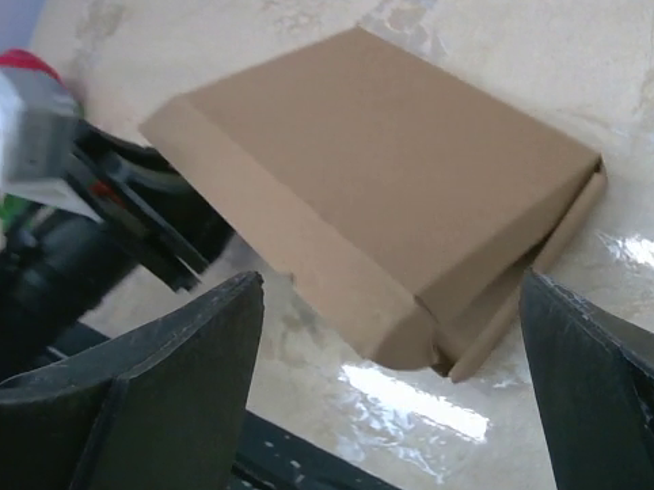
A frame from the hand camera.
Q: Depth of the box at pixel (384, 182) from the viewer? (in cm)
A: 24.3 centimeters
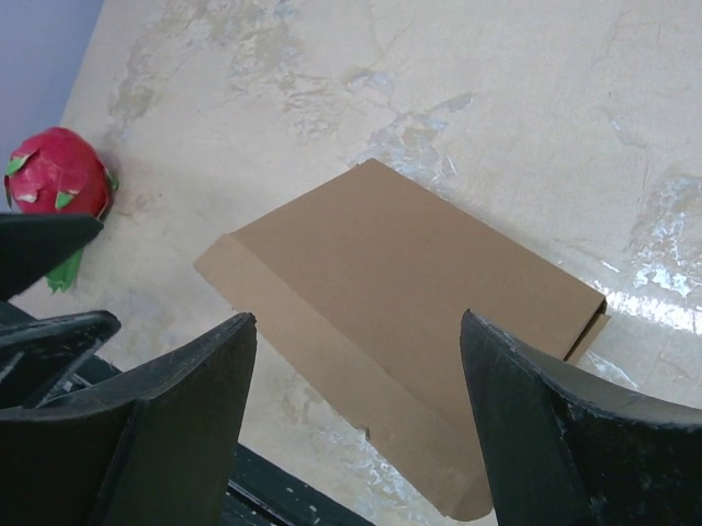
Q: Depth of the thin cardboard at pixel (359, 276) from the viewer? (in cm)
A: 25.2 centimeters
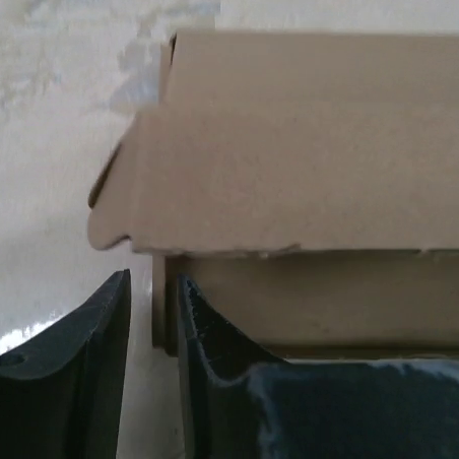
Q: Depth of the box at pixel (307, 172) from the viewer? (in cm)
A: 9.9 centimeters
